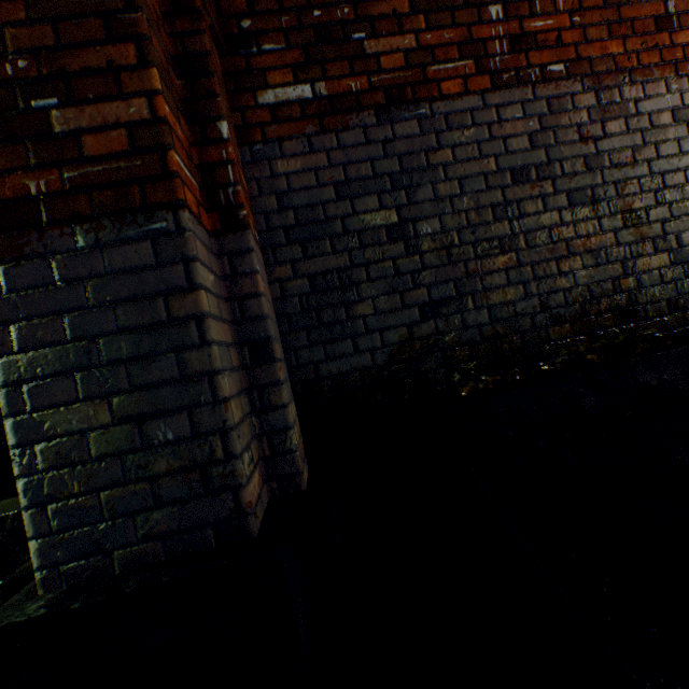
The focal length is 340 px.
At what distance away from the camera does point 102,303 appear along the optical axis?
1.09 meters

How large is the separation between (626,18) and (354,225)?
2071 mm

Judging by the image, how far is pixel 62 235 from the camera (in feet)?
3.56

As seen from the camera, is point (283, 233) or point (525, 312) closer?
point (283, 233)

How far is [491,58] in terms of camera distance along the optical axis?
1961 millimetres

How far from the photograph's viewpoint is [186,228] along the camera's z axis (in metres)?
1.12

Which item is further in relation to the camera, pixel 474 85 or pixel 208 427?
pixel 474 85

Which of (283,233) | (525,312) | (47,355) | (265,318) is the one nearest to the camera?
(47,355)

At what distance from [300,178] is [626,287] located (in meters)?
1.98

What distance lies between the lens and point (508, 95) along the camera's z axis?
1977 millimetres

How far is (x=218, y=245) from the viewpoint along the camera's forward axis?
1408mm

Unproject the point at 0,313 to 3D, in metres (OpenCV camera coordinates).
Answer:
(-1.05, -0.09, 1.06)

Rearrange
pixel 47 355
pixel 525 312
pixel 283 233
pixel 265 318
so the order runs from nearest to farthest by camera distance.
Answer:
pixel 47 355, pixel 265 318, pixel 283 233, pixel 525 312

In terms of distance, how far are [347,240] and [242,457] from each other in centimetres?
124

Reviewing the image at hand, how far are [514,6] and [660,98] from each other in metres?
1.04

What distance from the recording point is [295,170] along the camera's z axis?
72.8 inches

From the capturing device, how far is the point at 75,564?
105 cm

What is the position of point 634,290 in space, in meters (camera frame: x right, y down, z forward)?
(1.71, -0.32, 2.03)

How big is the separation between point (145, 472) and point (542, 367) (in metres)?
1.97

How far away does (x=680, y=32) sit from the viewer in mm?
2084

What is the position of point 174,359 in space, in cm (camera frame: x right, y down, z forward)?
(-54, 5, 110)

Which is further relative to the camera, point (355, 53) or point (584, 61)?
point (584, 61)

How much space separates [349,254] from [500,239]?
868 millimetres
